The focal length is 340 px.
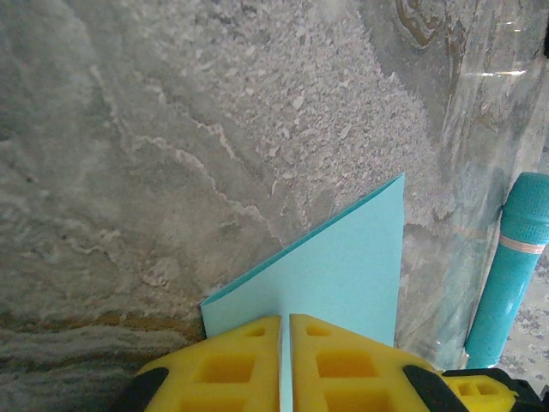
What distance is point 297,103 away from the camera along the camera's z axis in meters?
0.080

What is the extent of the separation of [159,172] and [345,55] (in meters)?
0.060

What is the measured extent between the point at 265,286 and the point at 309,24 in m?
0.064

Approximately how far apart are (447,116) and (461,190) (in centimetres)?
6.8

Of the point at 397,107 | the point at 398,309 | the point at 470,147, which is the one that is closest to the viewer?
the point at 397,107

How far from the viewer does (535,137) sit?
37.3cm

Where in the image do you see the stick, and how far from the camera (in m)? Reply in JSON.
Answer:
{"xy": [510, 267], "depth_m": 0.318}

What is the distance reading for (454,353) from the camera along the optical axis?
1.090ft

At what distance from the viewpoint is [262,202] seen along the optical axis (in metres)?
0.079

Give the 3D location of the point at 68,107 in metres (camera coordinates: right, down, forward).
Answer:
(-0.029, -0.014, 0.046)

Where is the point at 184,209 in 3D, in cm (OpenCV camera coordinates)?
(-1.8, 0.0, 6.4)

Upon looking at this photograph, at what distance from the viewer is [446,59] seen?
13.9 centimetres

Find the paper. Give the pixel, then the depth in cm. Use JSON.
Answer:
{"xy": [343, 267], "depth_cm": 11.6}

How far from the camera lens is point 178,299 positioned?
0.225 feet

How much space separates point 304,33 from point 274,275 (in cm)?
5.9

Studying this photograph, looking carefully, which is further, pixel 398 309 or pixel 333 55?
pixel 398 309

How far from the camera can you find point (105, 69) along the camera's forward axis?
49 millimetres

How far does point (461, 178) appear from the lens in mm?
198

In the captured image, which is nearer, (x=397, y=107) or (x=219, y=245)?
(x=219, y=245)
